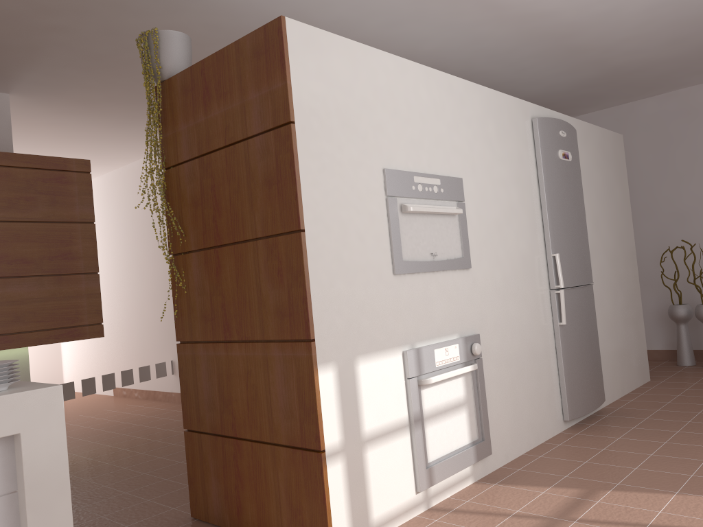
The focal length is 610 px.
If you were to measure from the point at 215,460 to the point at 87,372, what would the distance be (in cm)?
538

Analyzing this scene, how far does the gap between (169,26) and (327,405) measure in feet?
7.63

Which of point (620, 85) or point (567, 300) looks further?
point (620, 85)

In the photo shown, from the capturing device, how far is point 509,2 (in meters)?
3.45

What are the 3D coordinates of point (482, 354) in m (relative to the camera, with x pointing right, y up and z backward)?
(0.65, -0.46, -3.05)

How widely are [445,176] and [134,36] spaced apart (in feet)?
6.39

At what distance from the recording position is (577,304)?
12.5 ft

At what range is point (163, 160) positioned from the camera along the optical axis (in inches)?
111

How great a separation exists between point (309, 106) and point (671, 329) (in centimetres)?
482

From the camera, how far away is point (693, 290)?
559cm

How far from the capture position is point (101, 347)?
278 inches

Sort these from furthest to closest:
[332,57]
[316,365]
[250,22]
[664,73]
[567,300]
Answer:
[664,73] > [567,300] > [250,22] > [332,57] > [316,365]

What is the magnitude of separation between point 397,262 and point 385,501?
97cm

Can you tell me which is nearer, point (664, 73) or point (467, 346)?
point (467, 346)

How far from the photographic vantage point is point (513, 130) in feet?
11.6

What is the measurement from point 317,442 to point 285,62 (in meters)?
1.39

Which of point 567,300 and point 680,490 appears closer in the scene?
point 680,490

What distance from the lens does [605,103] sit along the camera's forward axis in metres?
5.84

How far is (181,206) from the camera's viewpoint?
2.73 metres

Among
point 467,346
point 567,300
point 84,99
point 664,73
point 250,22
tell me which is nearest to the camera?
point 467,346

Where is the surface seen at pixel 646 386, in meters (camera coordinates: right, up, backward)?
(2.26, -0.94, -4.67)

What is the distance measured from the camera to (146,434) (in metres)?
4.65

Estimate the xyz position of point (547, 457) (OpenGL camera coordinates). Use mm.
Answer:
(1018, -1007, -3162)
